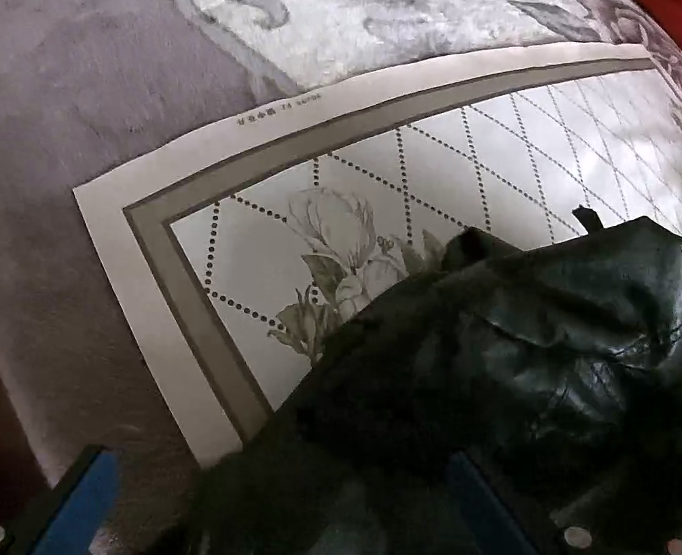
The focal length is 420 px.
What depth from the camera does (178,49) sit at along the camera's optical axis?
0.274 m

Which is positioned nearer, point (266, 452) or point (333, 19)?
point (266, 452)

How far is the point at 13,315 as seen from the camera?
0.180m

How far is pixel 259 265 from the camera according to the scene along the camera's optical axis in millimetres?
219

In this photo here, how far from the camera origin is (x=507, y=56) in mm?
352

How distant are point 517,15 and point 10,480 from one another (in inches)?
36.96

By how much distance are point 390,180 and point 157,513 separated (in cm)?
23.2

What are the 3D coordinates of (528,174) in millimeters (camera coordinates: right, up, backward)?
(146, 81, -290)

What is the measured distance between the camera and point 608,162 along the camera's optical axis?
1.076 ft

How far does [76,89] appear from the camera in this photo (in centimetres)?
24.4

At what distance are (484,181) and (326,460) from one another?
21.2cm

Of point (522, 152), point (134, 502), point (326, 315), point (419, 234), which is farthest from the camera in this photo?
point (522, 152)

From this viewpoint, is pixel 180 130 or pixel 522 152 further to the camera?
pixel 522 152

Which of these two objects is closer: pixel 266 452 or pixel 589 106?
pixel 266 452

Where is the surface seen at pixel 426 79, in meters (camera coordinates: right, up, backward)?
(0.073, 0.160, -0.304)

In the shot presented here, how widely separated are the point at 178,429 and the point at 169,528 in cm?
5.1

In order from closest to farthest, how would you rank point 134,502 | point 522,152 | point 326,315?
point 134,502, point 326,315, point 522,152

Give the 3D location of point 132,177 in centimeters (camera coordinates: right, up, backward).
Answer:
(-12.3, 6.4, -22.3)

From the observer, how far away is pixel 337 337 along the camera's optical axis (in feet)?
0.672

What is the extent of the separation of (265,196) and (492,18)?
36.6 centimetres

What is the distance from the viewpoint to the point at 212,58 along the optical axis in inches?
10.78

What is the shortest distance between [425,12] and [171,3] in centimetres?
24.3

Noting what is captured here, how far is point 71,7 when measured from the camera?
28.1cm
